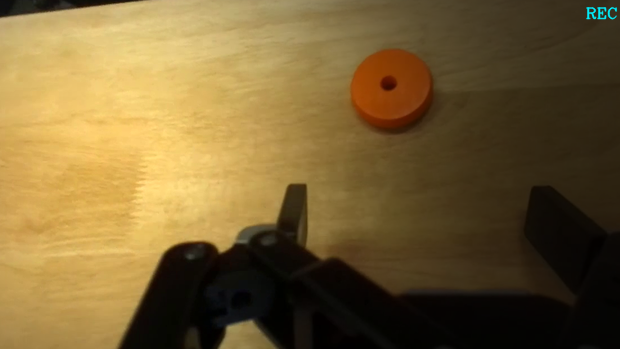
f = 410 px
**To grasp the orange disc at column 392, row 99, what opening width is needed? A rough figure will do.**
4 cm

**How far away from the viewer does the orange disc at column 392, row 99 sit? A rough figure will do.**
18 cm

